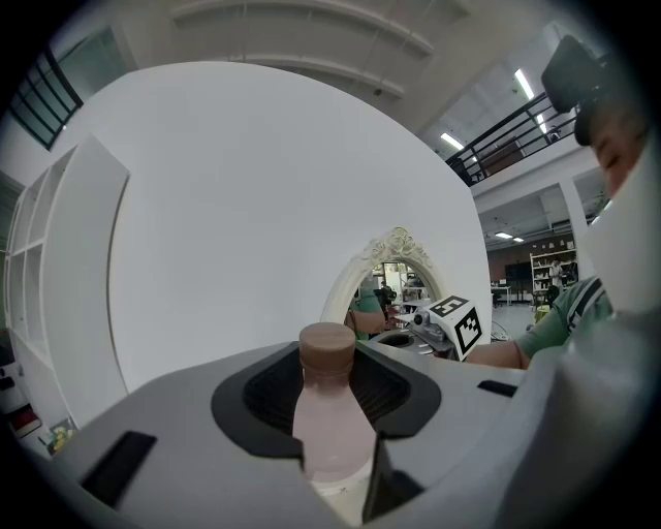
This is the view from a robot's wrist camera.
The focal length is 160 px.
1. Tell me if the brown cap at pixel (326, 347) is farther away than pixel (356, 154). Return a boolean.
False
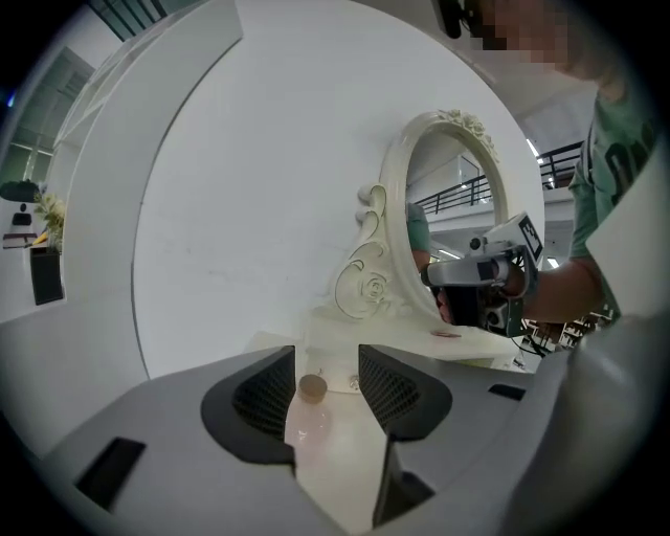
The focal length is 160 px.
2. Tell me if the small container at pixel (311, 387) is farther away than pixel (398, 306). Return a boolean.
False
